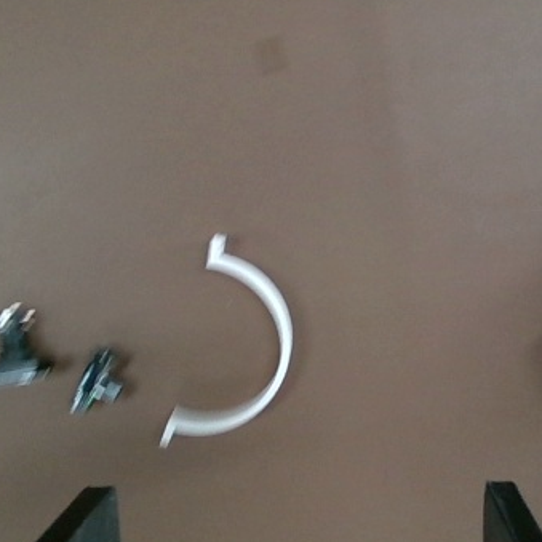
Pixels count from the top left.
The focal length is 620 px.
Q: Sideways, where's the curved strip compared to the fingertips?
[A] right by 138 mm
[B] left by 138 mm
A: B
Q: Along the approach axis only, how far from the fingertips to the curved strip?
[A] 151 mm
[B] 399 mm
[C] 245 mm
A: B
